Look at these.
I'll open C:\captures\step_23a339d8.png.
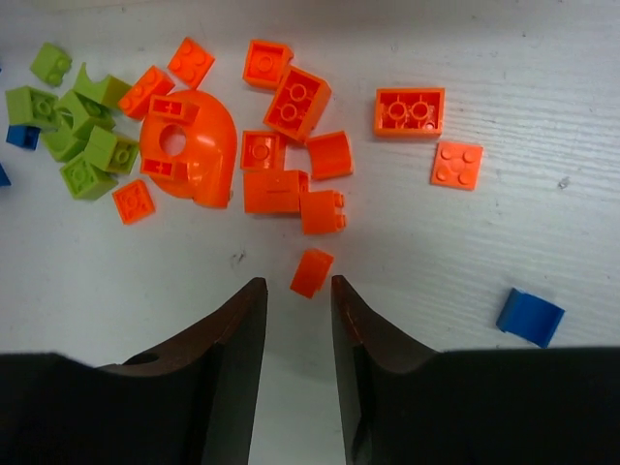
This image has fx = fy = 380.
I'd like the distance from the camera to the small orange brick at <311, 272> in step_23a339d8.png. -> Looks like 145 millimetres.
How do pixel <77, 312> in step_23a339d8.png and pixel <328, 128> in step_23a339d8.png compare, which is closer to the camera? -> Pixel <328, 128> in step_23a339d8.png sits closer.
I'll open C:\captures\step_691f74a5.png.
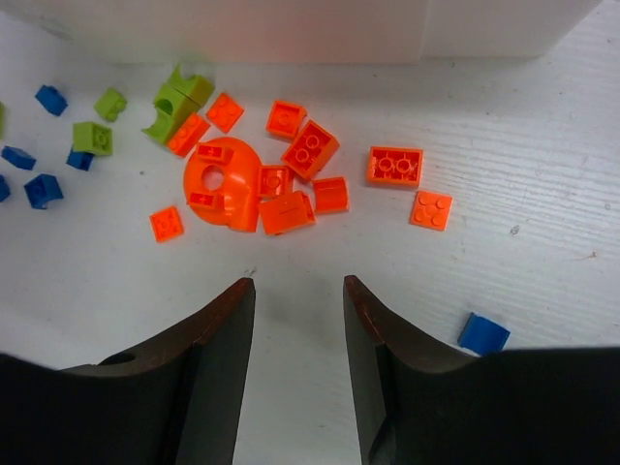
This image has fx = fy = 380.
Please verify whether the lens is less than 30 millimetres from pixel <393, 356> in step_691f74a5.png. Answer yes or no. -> no
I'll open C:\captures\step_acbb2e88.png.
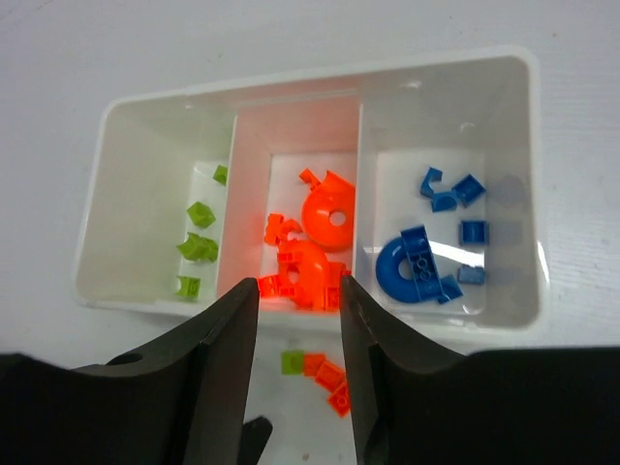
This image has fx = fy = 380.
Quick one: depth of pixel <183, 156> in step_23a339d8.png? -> Close to 156 millimetres.
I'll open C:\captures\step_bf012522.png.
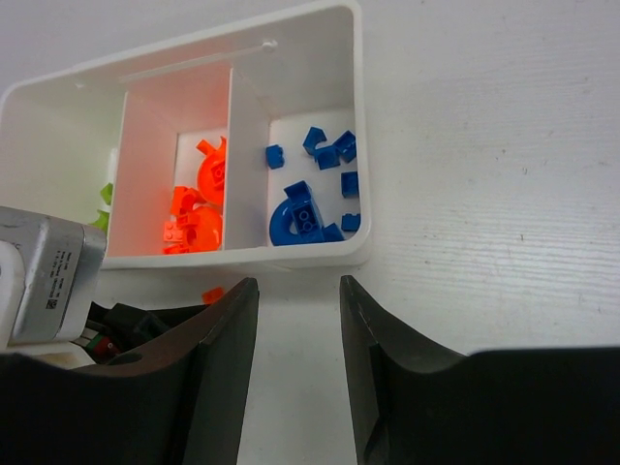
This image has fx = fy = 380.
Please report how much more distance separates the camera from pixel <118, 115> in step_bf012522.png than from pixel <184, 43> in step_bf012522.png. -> Estimated 72 millimetres.
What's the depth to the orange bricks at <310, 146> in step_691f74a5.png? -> Estimated at 180 millimetres.
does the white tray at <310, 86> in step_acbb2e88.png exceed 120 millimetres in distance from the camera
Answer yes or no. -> yes
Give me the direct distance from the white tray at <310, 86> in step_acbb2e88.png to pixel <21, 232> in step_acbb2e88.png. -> Around 360 millimetres, point to point.
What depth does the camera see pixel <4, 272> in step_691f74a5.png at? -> Depth: 240 millimetres.
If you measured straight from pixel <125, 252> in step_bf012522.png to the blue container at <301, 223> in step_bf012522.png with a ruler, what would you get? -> approx 122 millimetres
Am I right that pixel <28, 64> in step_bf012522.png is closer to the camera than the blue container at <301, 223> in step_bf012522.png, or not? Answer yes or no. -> no
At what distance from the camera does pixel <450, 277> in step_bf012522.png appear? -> Approximately 245 millimetres.
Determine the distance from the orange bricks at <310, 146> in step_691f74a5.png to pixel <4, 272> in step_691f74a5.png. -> Straight line: 214 millimetres.
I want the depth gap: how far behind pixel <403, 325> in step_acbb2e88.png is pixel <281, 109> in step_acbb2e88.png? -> It's 156 millimetres deeper.
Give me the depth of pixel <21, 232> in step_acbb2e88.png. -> Around 397 millimetres.
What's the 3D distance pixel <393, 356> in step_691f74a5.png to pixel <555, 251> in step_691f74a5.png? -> Approximately 132 millimetres.
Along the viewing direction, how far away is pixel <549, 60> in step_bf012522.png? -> It's roughly 257 millimetres from the lens.
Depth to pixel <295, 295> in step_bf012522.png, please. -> Looks like 274 millimetres.
